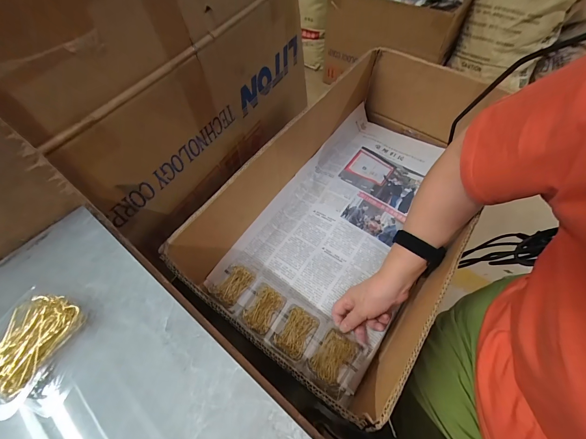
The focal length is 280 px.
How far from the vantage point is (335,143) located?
26.17 inches

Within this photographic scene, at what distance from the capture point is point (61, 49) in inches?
11.22

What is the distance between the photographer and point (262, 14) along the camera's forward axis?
50.4 cm

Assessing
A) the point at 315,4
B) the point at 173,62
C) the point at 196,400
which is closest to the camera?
the point at 196,400

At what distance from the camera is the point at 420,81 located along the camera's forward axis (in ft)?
1.985

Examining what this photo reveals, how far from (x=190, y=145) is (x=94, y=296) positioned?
0.948 ft

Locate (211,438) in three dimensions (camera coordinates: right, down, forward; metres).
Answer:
(-0.059, 0.159, 0.200)

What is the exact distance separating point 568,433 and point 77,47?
21.52 inches

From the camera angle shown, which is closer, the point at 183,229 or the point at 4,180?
the point at 4,180

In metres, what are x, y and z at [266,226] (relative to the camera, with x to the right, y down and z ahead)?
(-0.054, 0.014, 0.573)

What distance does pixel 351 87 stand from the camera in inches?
24.14

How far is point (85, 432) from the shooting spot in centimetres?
20.6

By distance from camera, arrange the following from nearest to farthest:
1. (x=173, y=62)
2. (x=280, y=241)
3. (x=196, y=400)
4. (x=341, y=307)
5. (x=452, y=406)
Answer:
(x=196, y=400) < (x=452, y=406) < (x=173, y=62) < (x=341, y=307) < (x=280, y=241)

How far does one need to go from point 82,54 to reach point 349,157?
0.518m

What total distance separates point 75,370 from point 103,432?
0.178 feet

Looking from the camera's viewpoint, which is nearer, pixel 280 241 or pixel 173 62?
pixel 173 62

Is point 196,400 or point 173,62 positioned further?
point 173,62

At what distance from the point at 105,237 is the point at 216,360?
18.1cm

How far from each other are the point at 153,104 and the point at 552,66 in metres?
1.797

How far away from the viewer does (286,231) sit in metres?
0.576

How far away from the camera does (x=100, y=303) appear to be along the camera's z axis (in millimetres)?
256

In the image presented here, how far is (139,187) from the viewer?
0.418 meters

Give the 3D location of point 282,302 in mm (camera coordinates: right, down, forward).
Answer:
(-17, 147, 492)
